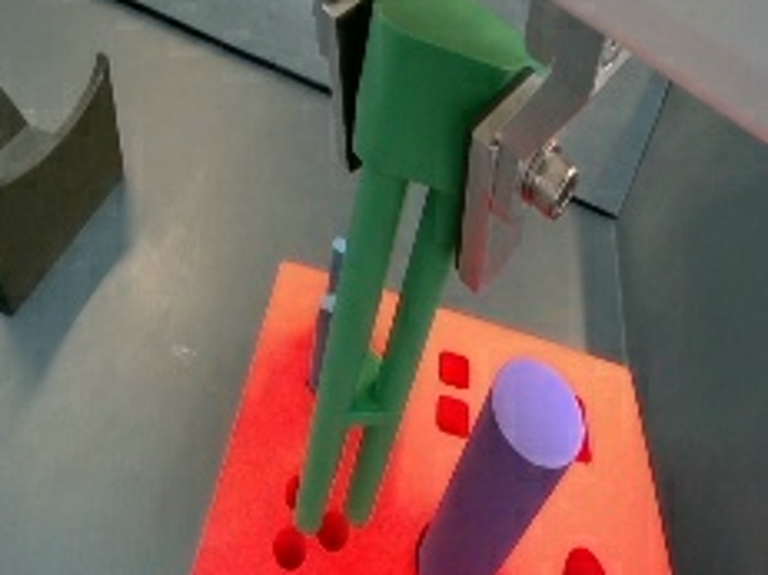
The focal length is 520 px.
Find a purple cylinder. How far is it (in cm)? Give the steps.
Pixel: (530, 430)
Endpoints: (457, 471), (535, 507)
Size in pixels = sqrt((535 - 457)^2 + (507 - 471)^2) = 86 px
Physical size: about 3.0 cm
Depth = focal length * physical size / size in pixels = 520 * 3.0 / 86 = 18.1 cm
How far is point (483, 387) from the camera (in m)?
0.302
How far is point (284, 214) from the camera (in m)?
0.413
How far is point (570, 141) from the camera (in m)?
0.509
